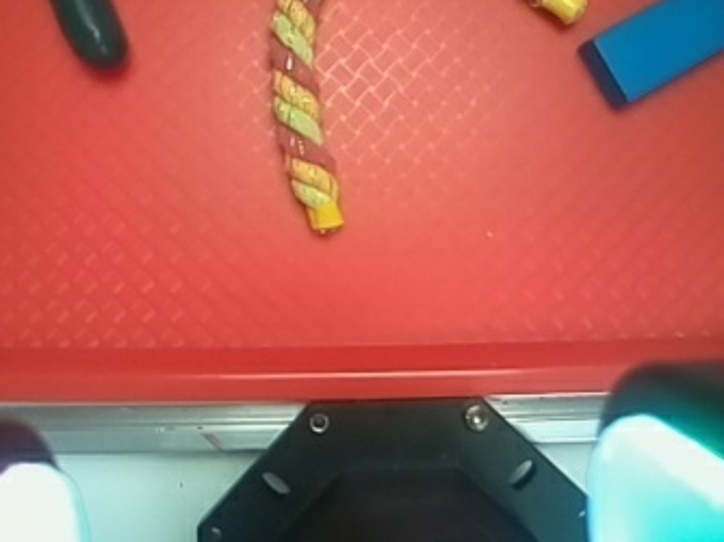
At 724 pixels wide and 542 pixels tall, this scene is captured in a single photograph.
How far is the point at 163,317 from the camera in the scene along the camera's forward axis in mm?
287

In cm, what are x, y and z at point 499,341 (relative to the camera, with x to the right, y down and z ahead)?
(5.6, 2.9, 29.5)

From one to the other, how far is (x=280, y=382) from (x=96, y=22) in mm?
159

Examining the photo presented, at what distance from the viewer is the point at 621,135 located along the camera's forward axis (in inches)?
11.66

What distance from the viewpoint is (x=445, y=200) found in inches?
11.52

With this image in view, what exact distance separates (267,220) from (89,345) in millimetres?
87

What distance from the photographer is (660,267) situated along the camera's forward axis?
11.75 inches

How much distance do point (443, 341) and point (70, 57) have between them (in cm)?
19.2

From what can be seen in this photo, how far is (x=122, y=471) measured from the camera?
0.290 metres

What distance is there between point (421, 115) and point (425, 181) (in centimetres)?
2.7

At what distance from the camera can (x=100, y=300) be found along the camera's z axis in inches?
11.25

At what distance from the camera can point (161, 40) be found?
0.937 feet

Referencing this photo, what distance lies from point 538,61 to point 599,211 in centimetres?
6.7

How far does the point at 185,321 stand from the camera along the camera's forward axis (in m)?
0.288

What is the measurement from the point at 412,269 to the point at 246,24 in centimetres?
12.2

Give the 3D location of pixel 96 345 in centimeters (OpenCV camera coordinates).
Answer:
(-10.7, 3.0, 28.6)

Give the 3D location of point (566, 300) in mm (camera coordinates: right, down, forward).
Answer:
(84, 12, 297)

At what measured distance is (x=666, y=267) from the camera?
29.9 cm
